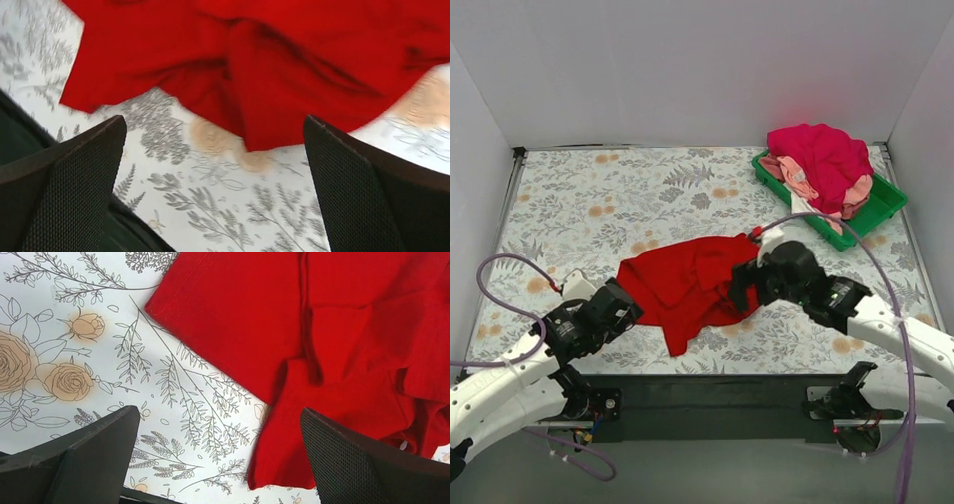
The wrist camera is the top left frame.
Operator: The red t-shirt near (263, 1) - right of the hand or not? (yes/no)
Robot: yes
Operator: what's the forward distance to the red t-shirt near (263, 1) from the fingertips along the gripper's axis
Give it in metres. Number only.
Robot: 0.107
